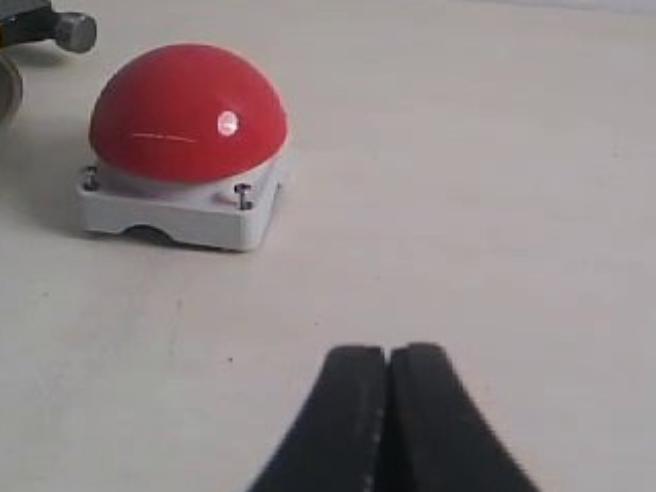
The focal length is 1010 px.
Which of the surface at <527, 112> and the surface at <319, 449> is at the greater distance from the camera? surface at <527, 112>
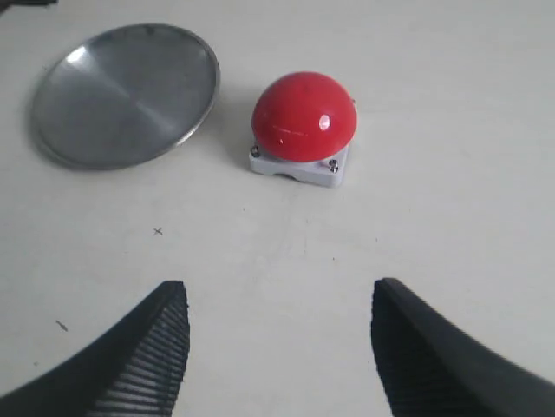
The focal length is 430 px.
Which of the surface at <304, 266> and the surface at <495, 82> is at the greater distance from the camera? surface at <495, 82>
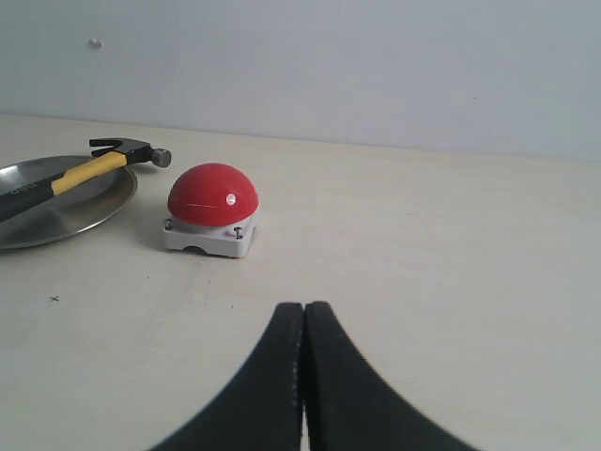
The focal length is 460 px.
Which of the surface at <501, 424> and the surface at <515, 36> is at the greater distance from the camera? surface at <515, 36>
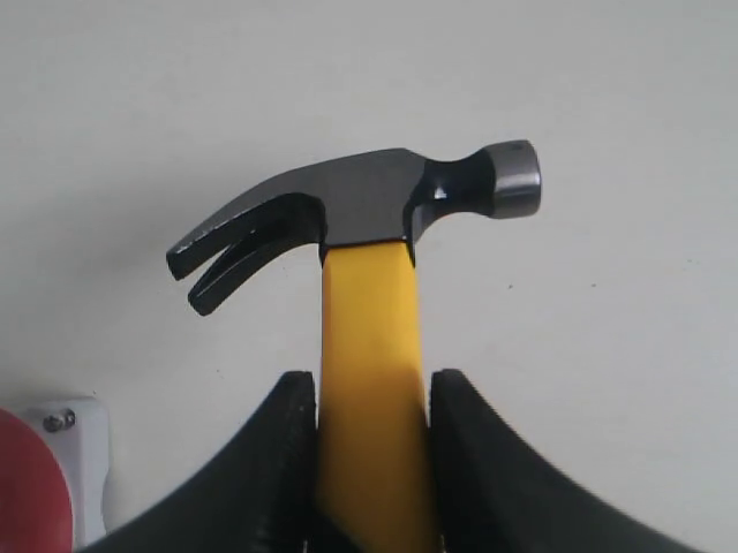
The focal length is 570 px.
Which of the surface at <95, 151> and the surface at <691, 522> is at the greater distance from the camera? surface at <95, 151>
